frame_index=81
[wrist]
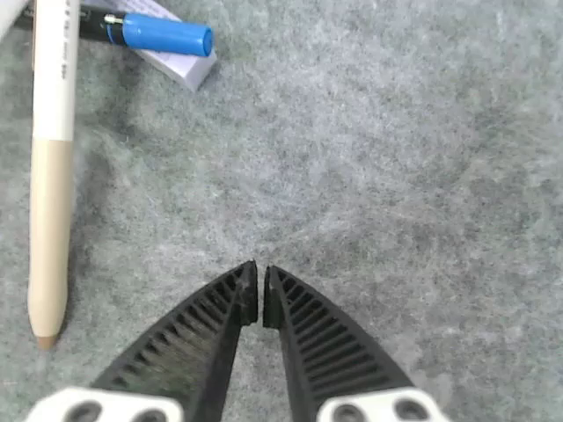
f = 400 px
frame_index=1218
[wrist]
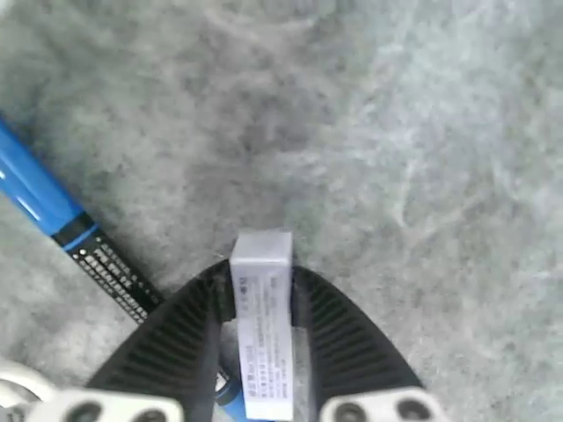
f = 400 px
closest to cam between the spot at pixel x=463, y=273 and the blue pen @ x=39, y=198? The blue pen @ x=39, y=198
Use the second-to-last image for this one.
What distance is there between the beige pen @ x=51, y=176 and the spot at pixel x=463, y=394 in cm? 15.6 cm
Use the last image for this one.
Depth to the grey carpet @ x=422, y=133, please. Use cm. 10.9 cm
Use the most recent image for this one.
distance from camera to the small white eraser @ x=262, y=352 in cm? 12.7 cm
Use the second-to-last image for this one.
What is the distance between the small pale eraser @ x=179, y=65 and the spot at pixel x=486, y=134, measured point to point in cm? 11.5 cm
